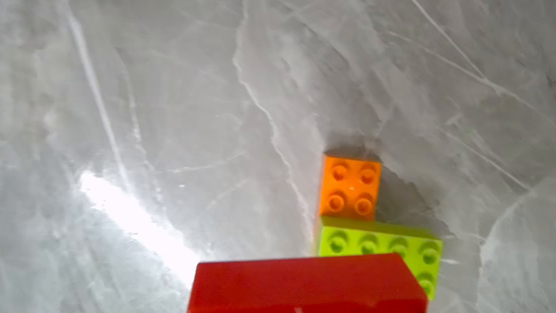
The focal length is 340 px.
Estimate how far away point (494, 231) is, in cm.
21.5
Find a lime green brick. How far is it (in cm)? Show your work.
Location: (348, 237)
Edges: (320, 222), (438, 268)
Size in the image = √((438 − 320)² + (268 − 222)²) = 127 px
Actual size ≈ 6.6 cm
Distance from the camera = focal length × actual size / size in the image = 340 × 6.6 / 127 = 17.7 cm
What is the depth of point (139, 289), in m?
0.224
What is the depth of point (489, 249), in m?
0.216
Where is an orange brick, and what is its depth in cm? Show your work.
Location: (352, 177)
Edges: (321, 186), (377, 193)
Size in the image = √((377 − 321)² + (193 − 186)²) = 56 px
Actual size ≈ 3.3 cm
Distance from the camera = focal length × actual size / size in the image = 340 × 3.3 / 56 = 20.0 cm
